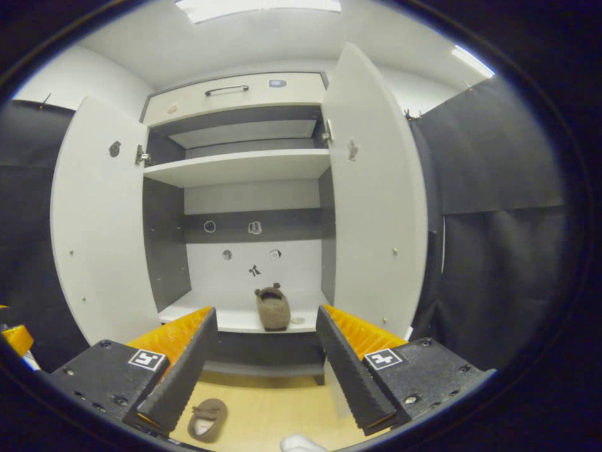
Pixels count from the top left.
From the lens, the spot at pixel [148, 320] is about 32.8 cm away.
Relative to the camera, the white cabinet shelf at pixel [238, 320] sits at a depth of 44.3 cm.
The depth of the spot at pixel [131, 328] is 25.5 cm.
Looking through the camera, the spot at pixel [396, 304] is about 19.0 cm away.
